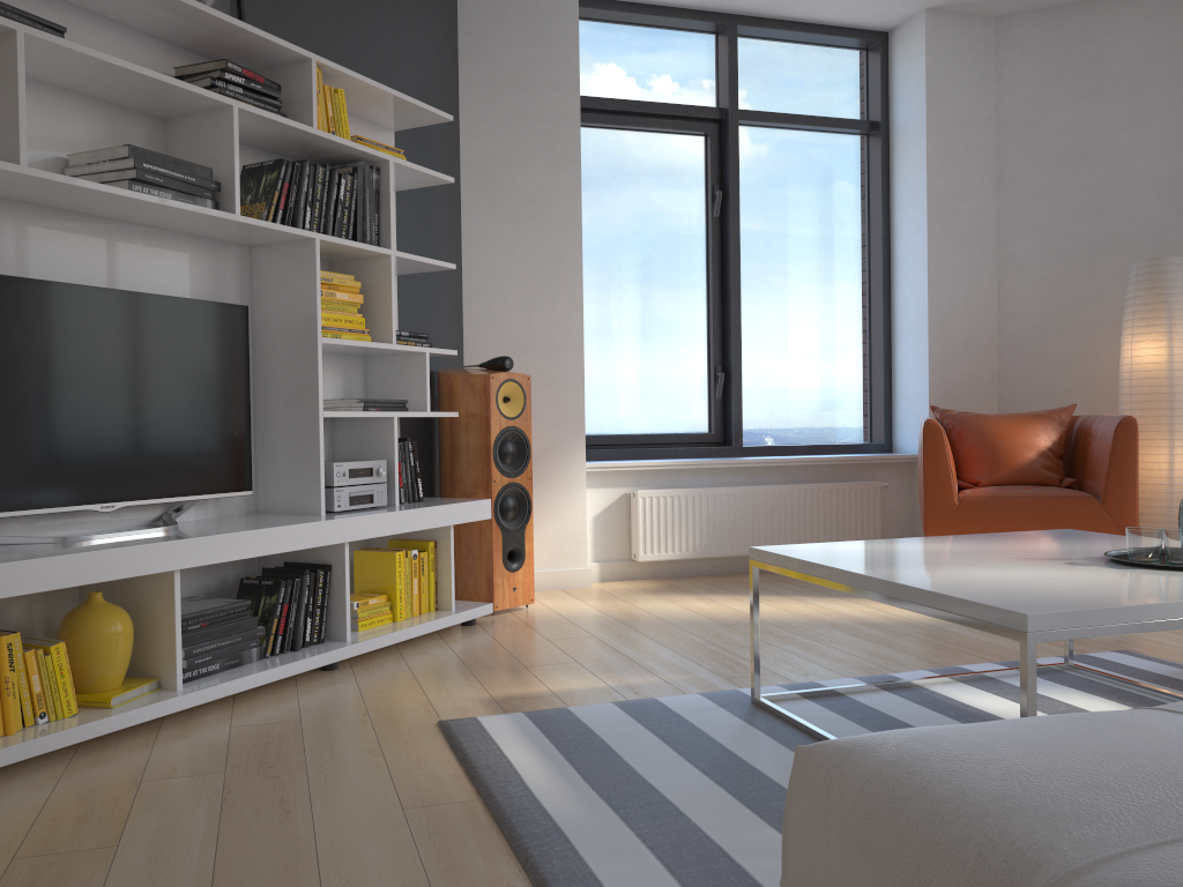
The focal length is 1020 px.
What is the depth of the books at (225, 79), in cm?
331.4
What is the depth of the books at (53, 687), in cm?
255.6
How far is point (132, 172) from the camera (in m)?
2.97
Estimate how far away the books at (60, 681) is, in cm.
261.1
